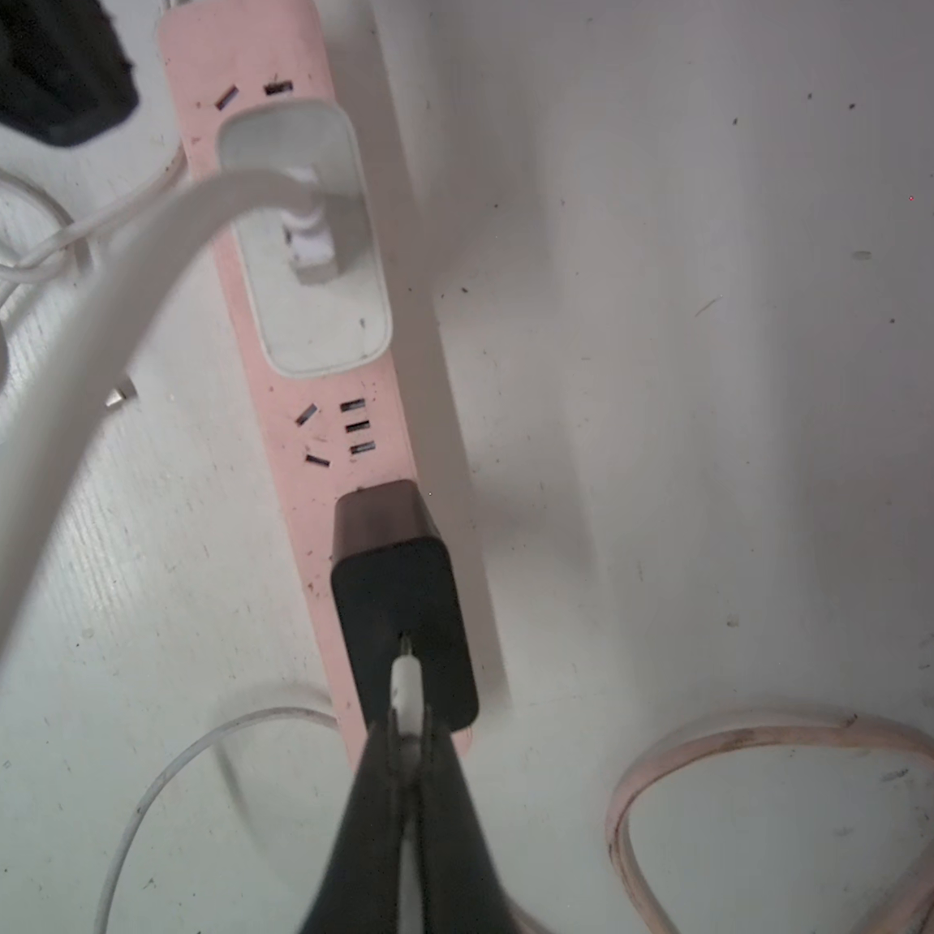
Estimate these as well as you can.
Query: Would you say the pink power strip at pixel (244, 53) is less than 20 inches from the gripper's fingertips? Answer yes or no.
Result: yes
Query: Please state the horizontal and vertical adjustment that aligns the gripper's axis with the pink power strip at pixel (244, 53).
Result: left 1.8 inches, up 4.3 inches
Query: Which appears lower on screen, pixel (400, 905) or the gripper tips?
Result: pixel (400, 905)
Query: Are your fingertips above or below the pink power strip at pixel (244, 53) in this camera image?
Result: below
